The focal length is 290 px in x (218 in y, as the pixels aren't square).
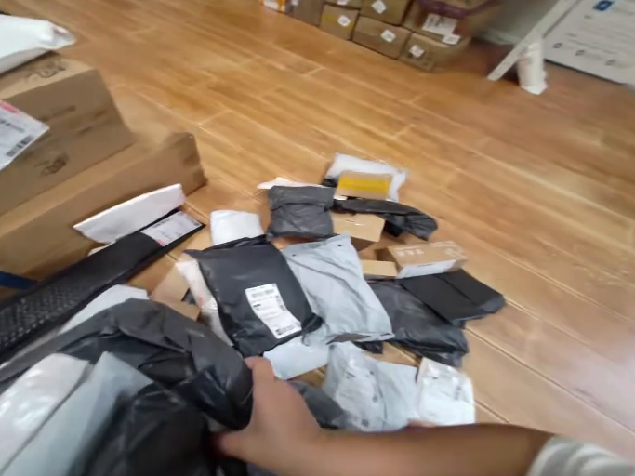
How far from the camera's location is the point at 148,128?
1.963 feet

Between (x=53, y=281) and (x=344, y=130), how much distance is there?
1.002m

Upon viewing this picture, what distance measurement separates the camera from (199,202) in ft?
2.560

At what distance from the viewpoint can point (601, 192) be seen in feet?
3.936

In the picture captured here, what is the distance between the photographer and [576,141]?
4.441ft

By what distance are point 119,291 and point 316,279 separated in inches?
15.65

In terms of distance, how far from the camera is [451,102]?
1.279 m

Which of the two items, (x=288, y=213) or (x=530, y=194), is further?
(x=530, y=194)

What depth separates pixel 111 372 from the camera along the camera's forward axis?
0.218 m

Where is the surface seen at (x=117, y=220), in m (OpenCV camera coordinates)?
(-0.417, -0.047, 0.559)

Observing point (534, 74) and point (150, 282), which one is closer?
point (150, 282)

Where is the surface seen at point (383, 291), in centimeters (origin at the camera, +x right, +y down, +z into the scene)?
(14.7, 15.7, 71.5)

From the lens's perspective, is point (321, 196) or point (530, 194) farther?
point (530, 194)

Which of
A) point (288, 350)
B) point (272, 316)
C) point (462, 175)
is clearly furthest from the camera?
point (462, 175)

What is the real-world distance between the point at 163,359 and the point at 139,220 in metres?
0.461

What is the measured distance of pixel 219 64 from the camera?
1.085 meters

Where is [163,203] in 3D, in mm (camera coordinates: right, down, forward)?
(-348, -102, 612)

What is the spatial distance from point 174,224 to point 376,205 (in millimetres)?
498

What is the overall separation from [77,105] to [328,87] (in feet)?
3.348

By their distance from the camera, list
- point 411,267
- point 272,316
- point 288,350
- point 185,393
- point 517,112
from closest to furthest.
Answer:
point 185,393 → point 272,316 → point 288,350 → point 411,267 → point 517,112

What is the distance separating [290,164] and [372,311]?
0.610m

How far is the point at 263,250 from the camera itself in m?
0.707

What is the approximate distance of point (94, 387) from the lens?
21.0 cm
